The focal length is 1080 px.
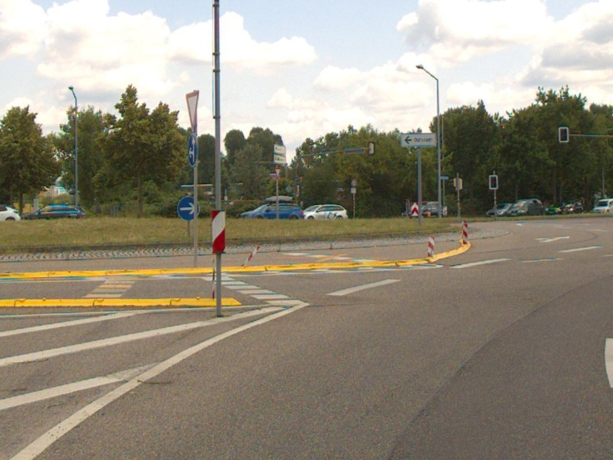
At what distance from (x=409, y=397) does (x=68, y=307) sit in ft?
22.5

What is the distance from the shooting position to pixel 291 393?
8477 millimetres

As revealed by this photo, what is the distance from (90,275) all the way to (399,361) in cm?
992

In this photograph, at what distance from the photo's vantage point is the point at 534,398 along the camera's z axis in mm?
8352

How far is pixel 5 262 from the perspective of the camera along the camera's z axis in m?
22.1

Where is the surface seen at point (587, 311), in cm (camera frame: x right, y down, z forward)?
(369, 101, 1430)

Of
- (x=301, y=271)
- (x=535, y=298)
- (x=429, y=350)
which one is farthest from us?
(x=301, y=271)

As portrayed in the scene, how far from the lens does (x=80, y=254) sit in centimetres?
2328

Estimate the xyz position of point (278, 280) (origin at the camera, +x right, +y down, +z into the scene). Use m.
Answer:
(-0.47, 0.81, 18.26)

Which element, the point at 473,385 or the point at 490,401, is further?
the point at 473,385

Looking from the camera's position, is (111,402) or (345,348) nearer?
(111,402)

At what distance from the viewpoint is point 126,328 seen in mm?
12123

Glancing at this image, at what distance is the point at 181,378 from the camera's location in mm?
9057

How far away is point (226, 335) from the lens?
1159 cm

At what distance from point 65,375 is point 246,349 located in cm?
207

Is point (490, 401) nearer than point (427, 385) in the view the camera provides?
Yes

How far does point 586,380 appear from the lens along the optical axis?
922cm

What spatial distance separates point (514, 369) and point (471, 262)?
13.0 meters

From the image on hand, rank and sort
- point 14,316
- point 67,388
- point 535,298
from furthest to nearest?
point 535,298, point 14,316, point 67,388

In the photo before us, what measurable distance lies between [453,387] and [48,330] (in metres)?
5.05

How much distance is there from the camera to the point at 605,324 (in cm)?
1284

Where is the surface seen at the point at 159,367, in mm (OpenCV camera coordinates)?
(-1273, 1136, 9424)

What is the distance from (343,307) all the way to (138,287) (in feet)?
13.1
